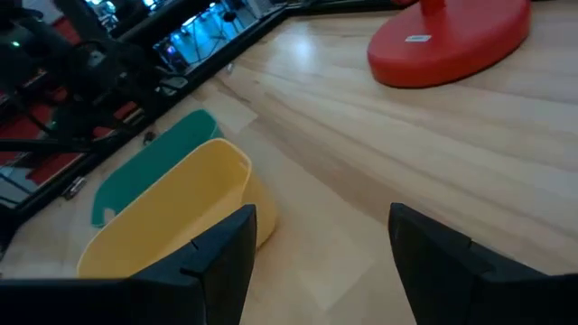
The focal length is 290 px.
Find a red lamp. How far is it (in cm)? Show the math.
Position in the image: (448, 36)
Edge pixels: (369, 43), (519, 43)
Span in the image = 519 - 369 = 150 px
Actual span ≈ 13.8 cm
Distance = focal length * actual span / span in the image = 290 * 13.8 / 150 = 26.7 cm
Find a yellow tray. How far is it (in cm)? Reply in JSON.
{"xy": [211, 183], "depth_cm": 28.4}
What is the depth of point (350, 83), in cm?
34.6
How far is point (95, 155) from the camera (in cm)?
59.4
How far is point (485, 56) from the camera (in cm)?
24.5
